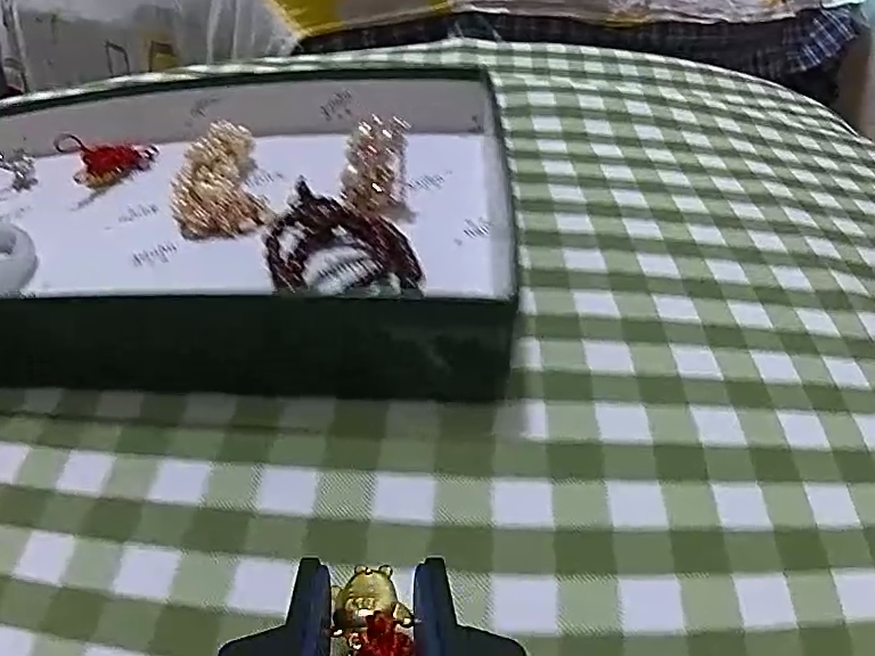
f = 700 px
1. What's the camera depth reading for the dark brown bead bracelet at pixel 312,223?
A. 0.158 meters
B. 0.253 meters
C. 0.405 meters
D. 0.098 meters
B. 0.253 meters
